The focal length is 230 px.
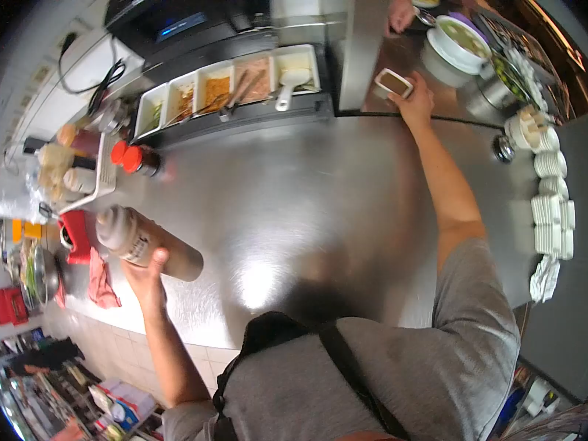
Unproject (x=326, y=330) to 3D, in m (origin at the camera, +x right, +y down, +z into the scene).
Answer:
(0.045, 0.155, 0.293)

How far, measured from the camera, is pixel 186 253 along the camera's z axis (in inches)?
13.81

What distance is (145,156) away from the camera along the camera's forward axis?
0.49 meters

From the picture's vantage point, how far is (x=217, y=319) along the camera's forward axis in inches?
18.46

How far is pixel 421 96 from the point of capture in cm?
35.3

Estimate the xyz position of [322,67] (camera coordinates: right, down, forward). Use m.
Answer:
(0.056, -0.317, 0.387)

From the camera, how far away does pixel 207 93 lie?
0.45m

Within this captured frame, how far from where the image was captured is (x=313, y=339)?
10.94 inches

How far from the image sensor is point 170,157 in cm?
49.1

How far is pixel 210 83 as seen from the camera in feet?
1.47

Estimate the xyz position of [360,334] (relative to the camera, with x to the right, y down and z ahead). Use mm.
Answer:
(85, 145, 255)

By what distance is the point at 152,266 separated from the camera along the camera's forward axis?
259mm
